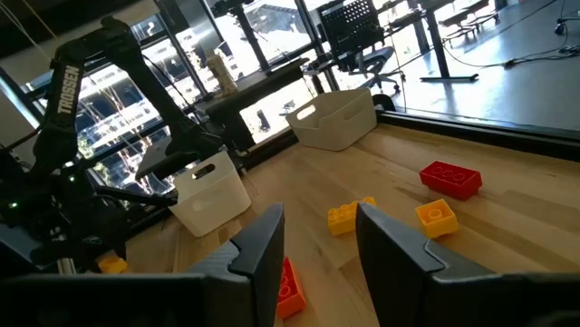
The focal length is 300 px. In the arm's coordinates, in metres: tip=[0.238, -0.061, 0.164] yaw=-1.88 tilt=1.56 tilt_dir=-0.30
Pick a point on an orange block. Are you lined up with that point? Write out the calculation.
Orange block: pixel (438, 218)
Going straight down, the gripper lands: below the picture
Offset right in the picture ≈ 0.079 m
Offset up in the picture ≈ 0.166 m
Picture right, in the arm's axes = (cos(yaw), sin(yaw)) = (cos(-1.88), sin(-1.88)) = (-0.304, -0.953)
Picture up, in the arm's axes = (-sin(yaw), cos(yaw)) = (0.953, -0.304)
Move = offset right × picture right + offset up × picture up = 0.079 × (-0.304, -0.953) + 0.166 × (0.953, -0.304) = (0.134, -0.126) m
Goal = tip + move = (0.238, -0.061) + (0.134, -0.126) = (0.372, -0.187) m
Distance to move = √(0.134² + (-0.126)²) = 0.184 m
Lined up (within 0.02 m)? 0.184 ≥ 0.02, so no
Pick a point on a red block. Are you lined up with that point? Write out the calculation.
Red block: pixel (456, 181)
Going straight down, the gripper lands: below the picture
Offset right in the picture ≈ 0.124 m
Offset up in the picture ≈ 0.215 m
Picture right, in the arm's axes = (cos(yaw), sin(yaw)) = (cos(-1.88), sin(-1.88)) = (-0.304, -0.953)
Picture up, in the arm's axes = (-sin(yaw), cos(yaw)) = (0.953, -0.304)
Move = offset right × picture right + offset up × picture up = 0.124 × (-0.304, -0.953) + 0.215 × (0.953, -0.304) = (0.167, -0.184) m
Goal = tip + move = (0.238, -0.061) + (0.167, -0.184) = (0.405, -0.245) m
Distance to move = √(0.167² + (-0.184)²) = 0.248 m
Lined up (within 0.02 m)? 0.248 ≥ 0.02, so no
